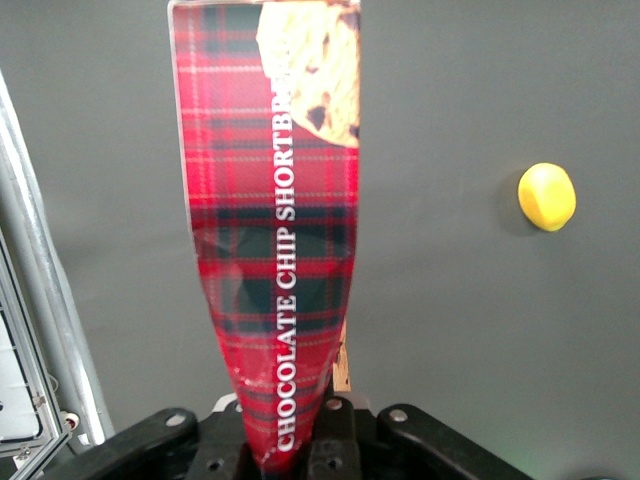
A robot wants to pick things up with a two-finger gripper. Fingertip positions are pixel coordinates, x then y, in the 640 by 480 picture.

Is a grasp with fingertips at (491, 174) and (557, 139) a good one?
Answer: No

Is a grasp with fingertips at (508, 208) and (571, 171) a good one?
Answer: Yes

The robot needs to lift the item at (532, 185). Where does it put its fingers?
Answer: [[530, 229], [560, 164]]

